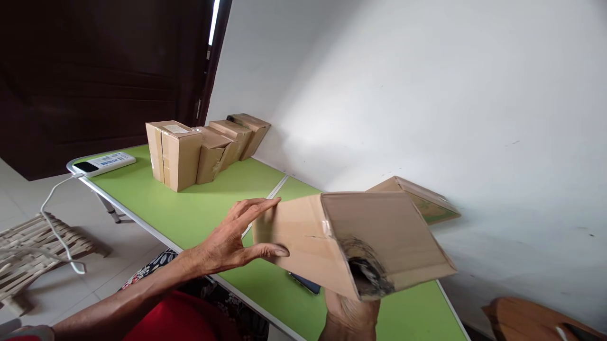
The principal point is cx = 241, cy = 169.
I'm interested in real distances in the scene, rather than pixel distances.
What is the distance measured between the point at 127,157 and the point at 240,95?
583mm

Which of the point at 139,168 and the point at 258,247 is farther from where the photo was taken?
the point at 139,168

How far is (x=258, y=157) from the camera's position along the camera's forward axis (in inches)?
32.76

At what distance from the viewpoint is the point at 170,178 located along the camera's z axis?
0.459m

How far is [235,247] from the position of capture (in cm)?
20.8

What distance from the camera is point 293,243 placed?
194mm

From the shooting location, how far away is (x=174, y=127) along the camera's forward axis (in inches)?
14.87

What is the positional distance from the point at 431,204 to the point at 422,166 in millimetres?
176

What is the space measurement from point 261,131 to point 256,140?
0.193ft

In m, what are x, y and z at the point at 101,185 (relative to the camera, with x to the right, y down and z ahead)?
(-0.427, 0.066, 0.465)

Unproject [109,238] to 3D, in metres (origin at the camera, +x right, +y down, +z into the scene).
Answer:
(-0.657, 0.455, 0.757)

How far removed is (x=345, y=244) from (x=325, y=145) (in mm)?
599

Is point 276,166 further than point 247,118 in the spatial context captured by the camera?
Yes

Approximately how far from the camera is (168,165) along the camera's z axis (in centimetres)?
42.4

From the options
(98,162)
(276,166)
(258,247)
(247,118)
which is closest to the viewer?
(258,247)

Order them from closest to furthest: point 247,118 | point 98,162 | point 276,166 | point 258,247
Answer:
point 258,247 < point 98,162 < point 247,118 < point 276,166

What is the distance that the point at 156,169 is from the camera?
1.576 feet

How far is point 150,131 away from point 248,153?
447 millimetres

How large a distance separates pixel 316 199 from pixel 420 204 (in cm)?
59.2

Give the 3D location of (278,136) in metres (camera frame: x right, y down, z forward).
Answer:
(0.173, -0.203, 0.717)

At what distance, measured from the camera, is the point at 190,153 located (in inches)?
15.83

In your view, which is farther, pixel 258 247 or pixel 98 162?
pixel 98 162

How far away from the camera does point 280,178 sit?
2.366 ft
